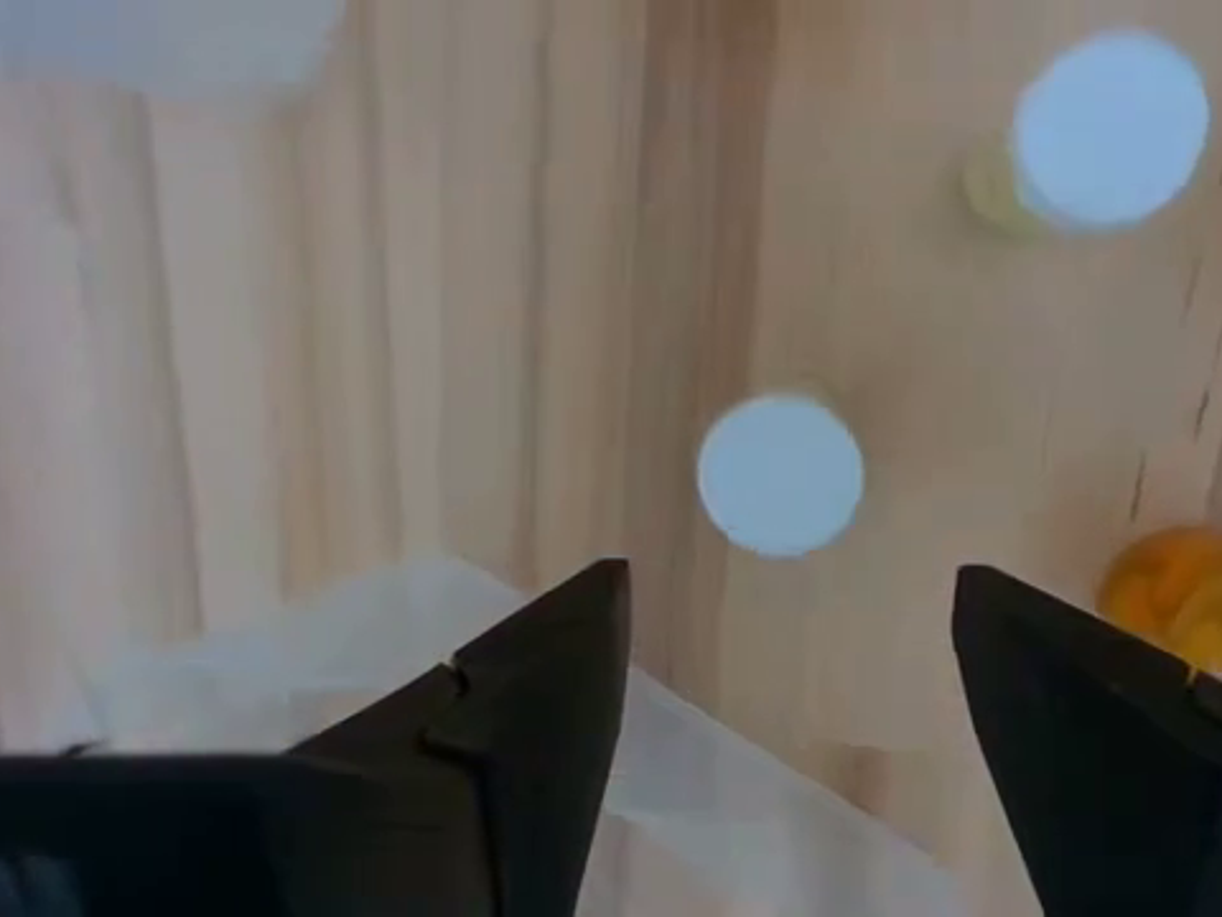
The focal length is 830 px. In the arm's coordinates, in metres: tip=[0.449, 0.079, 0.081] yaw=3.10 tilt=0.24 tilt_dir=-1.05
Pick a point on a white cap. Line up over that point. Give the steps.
White cap: at (782, 459)
Spot straight below the gripper: (817, 563)
Error right in the image: about -0.006 m
Error up in the image: about 0.018 m
Image right, in the arm's axes = (cos(yaw), sin(yaw)) = (cos(3.10), sin(3.10)) = (-0.999, 0.042)
Image up, in the arm's axes = (-sin(yaw), cos(yaw)) = (-0.042, -0.999)
Move = error right * image right + error up * image up = -0.006 * (-0.999, 0.042) + 0.018 * (-0.042, -0.999) = (0.005, -0.018) m
Goal = tip + move = (0.449, 0.079) + (0.005, -0.018) = (0.454, 0.061) m
Distance to move = sqrt(0.005^2 + (-0.018)^2) = 0.019 m
Lined up already (within 0.02 m)? 0.019 < 0.02, so yes
